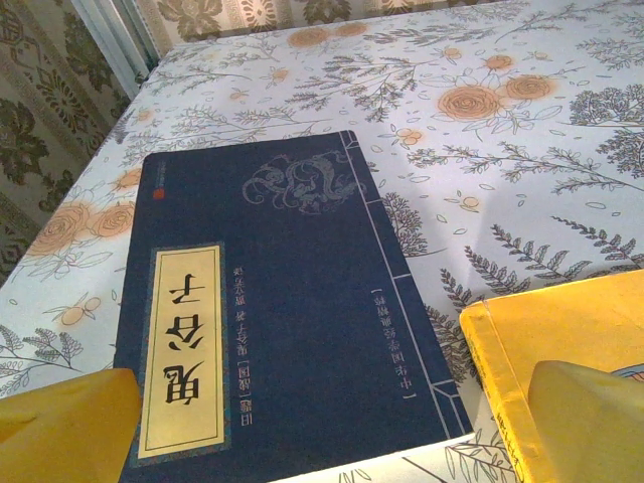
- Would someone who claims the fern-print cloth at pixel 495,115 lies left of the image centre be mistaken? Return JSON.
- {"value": "yes"}
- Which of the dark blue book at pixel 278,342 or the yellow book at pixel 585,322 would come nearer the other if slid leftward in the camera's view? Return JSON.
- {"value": "the yellow book"}
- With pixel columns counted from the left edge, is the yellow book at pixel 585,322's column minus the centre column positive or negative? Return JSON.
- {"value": "positive"}
